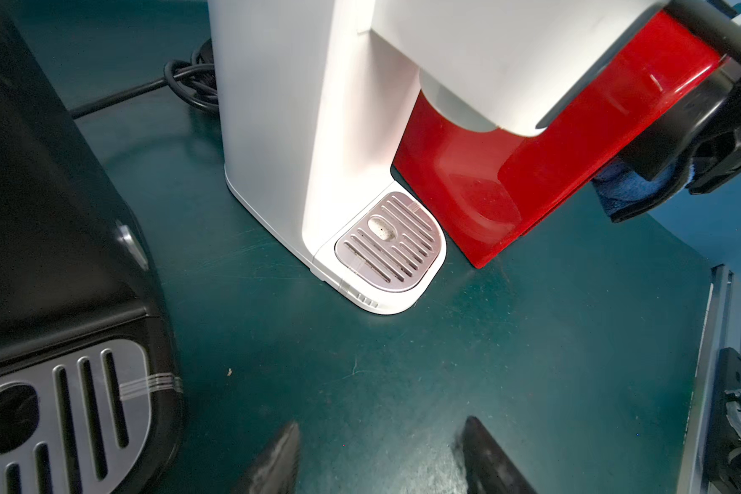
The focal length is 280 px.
What's the planar correction from the current tool axis to the white machine near 322,56?
a) left 2.5cm, up 10.2cm
b) right 2.5cm, down 10.2cm
c) left 2.5cm, down 10.2cm
d) right 2.5cm, up 10.2cm
Answer: a) left 2.5cm, up 10.2cm
Lateral offset direction of the black machine near 83,398 relative to the TCP: left or right?
a) right
b) left
Answer: b) left
fingertips to the drip tray near 389,247 under 8.7cm?
a) No
b) Yes
Answer: a) No
Would the white machine near 322,56 remain out ahead of the end effector after it moves 13cm forward?
a) No
b) Yes
Answer: a) No
